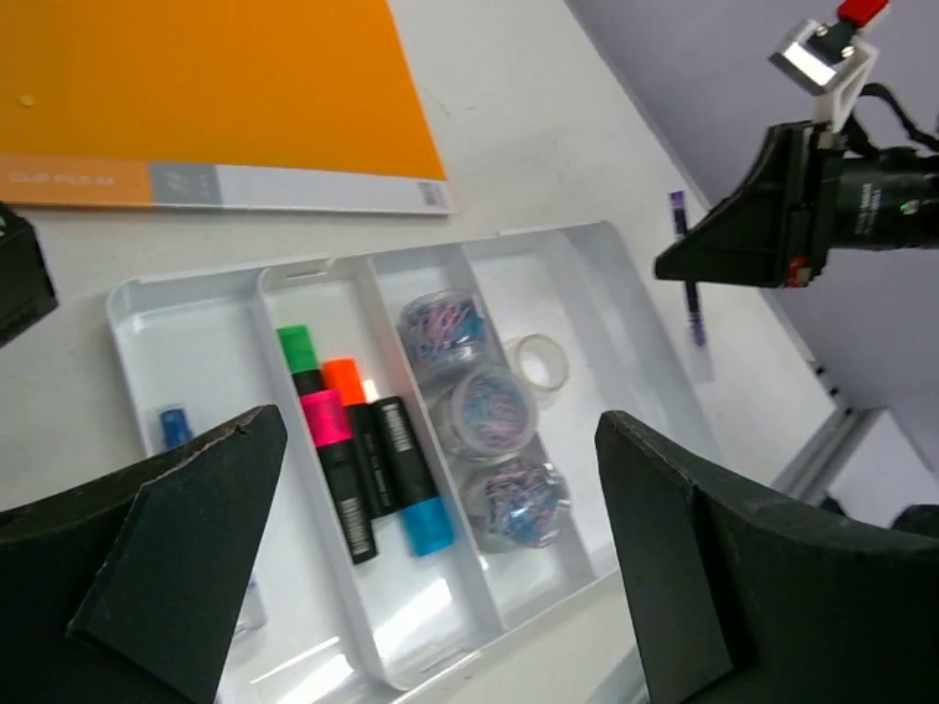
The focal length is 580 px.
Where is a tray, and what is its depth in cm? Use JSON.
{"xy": [367, 631], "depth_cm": 31.8}
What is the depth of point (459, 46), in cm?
58.2
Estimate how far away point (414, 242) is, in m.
0.468
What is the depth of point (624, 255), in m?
0.521
